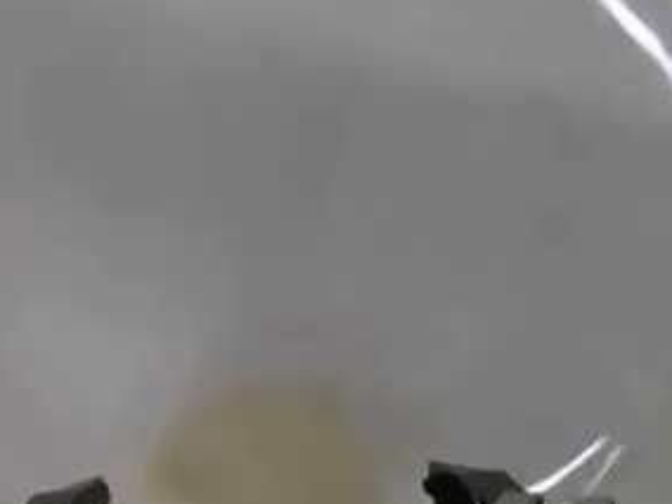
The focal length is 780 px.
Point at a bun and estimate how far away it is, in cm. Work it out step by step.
Position in the image: (273, 455)
Edge pixels: (146, 476), (376, 464)
Size in the image = √((376 − 146)² + (476 − 464)²) = 230 px
True size ≈ 8.5 cm
Distance from the camera = focal length × true size ÷ size in the image = 780 × 8.5 ÷ 230 = 28.8 cm
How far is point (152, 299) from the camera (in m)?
0.284
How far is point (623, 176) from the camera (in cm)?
29.1
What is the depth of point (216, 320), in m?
0.286
